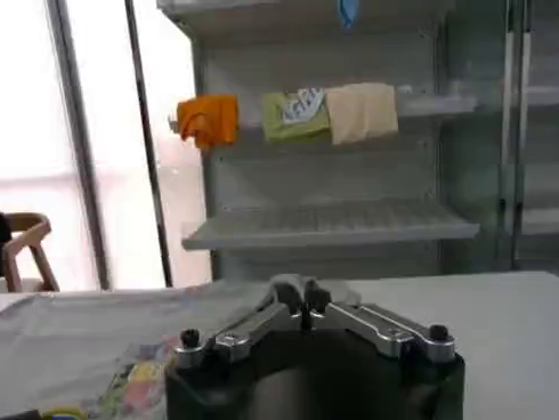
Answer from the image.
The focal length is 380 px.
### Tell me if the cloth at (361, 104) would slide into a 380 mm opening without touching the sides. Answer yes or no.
yes

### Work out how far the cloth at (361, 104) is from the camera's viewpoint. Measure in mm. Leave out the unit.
1067

